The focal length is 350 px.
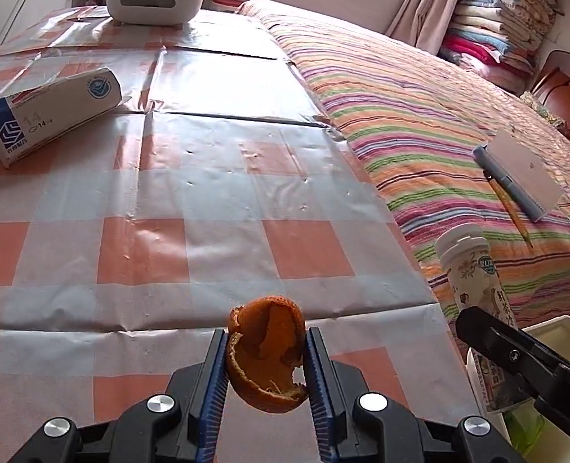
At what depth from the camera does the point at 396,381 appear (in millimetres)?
186

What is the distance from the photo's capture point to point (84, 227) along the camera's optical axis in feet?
0.663

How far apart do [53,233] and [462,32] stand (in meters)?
2.900

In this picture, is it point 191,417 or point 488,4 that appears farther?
point 488,4

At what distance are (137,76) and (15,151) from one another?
22.0 cm

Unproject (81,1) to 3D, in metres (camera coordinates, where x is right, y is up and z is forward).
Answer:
(-0.934, 1.112, 1.155)

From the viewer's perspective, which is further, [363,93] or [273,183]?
[363,93]

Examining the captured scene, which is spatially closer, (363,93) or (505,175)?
(505,175)

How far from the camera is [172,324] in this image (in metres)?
0.174

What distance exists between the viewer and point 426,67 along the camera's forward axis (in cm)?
100.3

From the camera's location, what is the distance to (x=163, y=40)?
0.511 metres

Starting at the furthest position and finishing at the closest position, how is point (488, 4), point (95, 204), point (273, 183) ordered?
1. point (488, 4)
2. point (273, 183)
3. point (95, 204)

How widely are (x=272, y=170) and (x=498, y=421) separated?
26.7 cm

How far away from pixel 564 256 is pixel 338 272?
0.422 meters

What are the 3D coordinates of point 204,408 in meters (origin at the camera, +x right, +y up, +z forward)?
(-0.019, -0.042, 0.072)

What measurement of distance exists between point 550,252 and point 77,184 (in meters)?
0.554

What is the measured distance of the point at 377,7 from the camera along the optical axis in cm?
228.4

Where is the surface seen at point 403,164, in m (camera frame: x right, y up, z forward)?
(0.145, 0.083, 0.401)

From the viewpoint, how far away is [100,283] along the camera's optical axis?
178 mm

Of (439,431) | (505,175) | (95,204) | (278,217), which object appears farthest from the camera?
(505,175)

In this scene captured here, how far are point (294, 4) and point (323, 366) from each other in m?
2.740

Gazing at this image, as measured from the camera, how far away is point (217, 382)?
3.34 inches

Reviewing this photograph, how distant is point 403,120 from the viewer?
490mm
